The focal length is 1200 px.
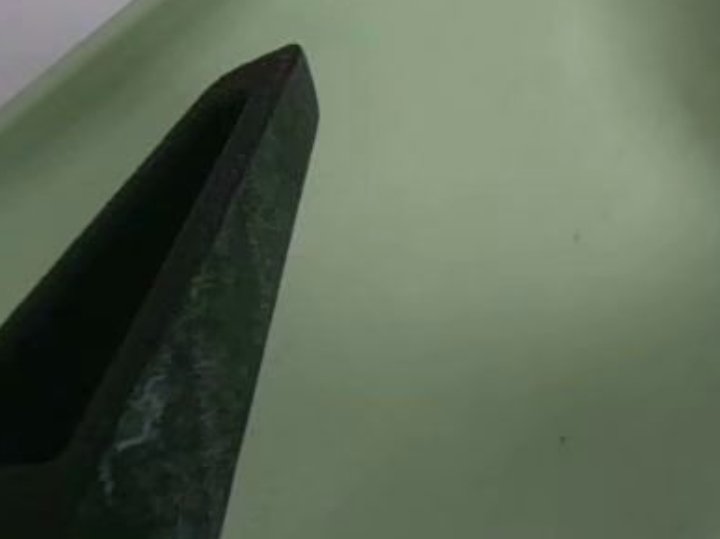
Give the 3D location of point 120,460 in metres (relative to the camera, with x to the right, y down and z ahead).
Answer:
(-0.014, 0.012, 0.084)

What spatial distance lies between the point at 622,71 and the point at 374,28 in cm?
3.9

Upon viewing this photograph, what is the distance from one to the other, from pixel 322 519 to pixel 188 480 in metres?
0.101

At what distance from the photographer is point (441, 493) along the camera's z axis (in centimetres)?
18.8

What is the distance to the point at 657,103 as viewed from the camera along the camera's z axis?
177mm

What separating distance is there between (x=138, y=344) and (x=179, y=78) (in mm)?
115

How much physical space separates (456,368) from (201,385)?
0.094 meters

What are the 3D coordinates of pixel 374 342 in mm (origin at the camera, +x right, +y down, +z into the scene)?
(3, 11, 190)

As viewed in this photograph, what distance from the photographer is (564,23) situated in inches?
7.13

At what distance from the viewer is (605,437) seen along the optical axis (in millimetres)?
181

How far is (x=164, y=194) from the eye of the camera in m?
0.105

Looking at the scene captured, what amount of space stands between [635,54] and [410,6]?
1.42 inches

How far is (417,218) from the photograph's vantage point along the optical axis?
188 mm

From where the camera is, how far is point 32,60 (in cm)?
20.7

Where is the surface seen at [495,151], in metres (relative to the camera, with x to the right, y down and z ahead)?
(0.021, -0.018, 0.184)

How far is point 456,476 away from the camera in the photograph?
0.187 m

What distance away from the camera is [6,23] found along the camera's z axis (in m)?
0.208
